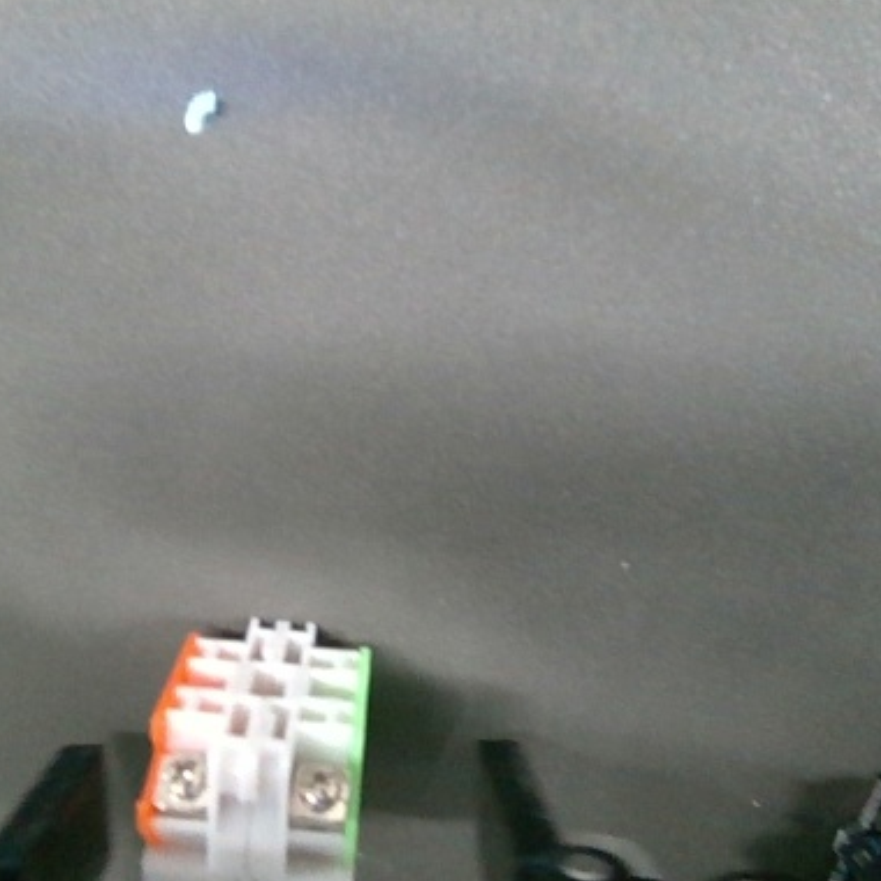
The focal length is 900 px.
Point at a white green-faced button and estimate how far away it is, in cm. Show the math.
Position in the image: (256, 775)
Endpoints: (139, 817), (358, 833)
Apparent size = sqrt((358 - 139)**2 + (833 - 817)**2) = 220 px
Real size ~ 2.9 cm
Distance = focal length * real size / apparent size = 900 * 2.9 / 220 = 11.9 cm
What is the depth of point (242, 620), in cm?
15.0
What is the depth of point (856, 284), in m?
0.125
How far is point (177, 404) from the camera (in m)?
0.137
